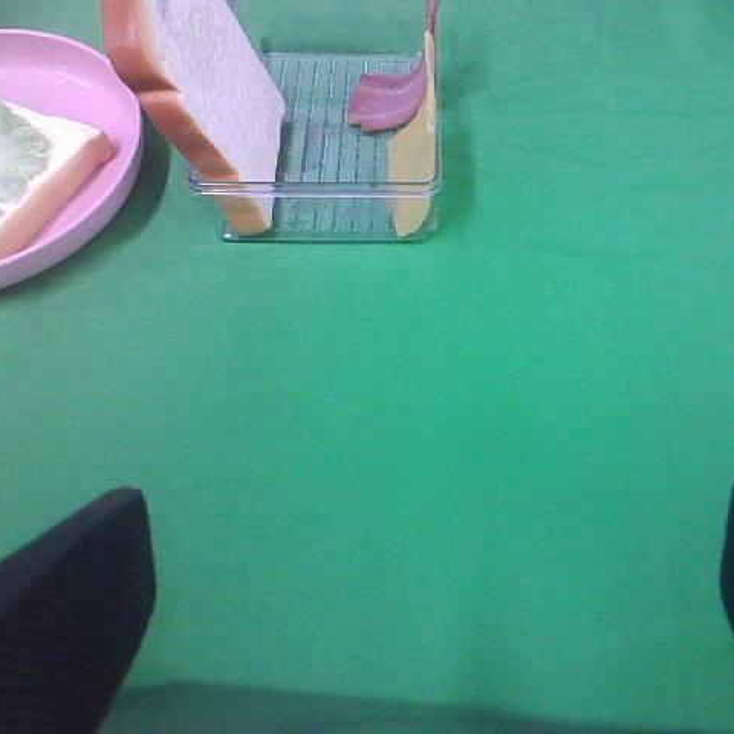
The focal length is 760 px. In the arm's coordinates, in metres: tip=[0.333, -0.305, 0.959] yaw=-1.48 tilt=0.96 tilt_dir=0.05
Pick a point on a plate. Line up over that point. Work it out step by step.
Plate: pixel (109, 182)
Going straight down, the gripper lands at: (391, 732)
Offset right in the image ≈ -0.167 m
Offset up in the image ≈ 0.280 m
Image right, in the arm's axes = (cos(yaw), sin(yaw)) = (cos(-1.48), sin(-1.48)) = (0.091, -0.996)
Image up, in the arm's axes = (-sin(yaw), cos(yaw)) = (0.996, 0.091)
Move = offset right · image right + offset up · image up = -0.167 · (0.091, -0.996) + 0.280 · (0.996, 0.091) = (0.264, 0.192) m
New position = tip + move = (0.333, -0.305) + (0.264, 0.192) = (0.597, -0.113) m
Distance to move = √(0.264² + 0.192²) = 0.326 m
Lined up to begin with (within 0.02 m)? 0.326 ≥ 0.02, so no
